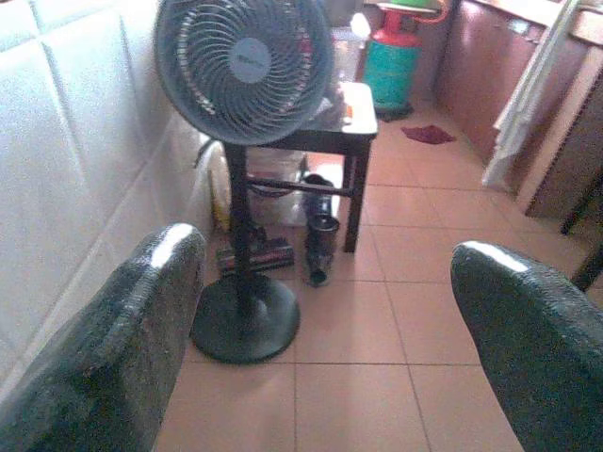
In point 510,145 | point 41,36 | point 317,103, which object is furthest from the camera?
point 510,145

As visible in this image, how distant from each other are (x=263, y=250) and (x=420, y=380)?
0.497 m

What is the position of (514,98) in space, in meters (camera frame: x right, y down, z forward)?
(0.702, -0.420, 1.270)

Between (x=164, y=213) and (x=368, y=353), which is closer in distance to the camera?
(x=164, y=213)

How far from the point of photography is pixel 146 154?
57.1cm

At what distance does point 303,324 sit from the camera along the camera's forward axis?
91.9cm

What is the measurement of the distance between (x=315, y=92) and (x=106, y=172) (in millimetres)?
284

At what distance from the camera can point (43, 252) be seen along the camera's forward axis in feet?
1.118

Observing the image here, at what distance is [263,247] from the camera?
104.6 centimetres

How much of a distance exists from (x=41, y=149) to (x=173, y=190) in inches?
14.87

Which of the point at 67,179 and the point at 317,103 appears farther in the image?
the point at 317,103

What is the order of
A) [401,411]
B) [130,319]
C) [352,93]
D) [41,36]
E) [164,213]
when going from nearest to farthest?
1. [130,319]
2. [41,36]
3. [164,213]
4. [401,411]
5. [352,93]

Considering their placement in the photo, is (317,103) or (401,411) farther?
(401,411)

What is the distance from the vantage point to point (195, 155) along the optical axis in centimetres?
87.2

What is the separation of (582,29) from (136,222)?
1.296 meters

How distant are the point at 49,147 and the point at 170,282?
1.134 feet

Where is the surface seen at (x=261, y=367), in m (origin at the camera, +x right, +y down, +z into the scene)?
(-0.094, 0.315, 0.841)

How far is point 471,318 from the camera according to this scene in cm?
9.2

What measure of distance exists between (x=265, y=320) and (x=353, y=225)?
35.2 centimetres

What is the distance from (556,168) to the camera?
3.972 feet

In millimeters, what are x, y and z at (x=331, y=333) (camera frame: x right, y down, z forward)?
(64, 259, 907)

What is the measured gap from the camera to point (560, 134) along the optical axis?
117.6 cm

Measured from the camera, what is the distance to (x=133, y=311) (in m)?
0.064
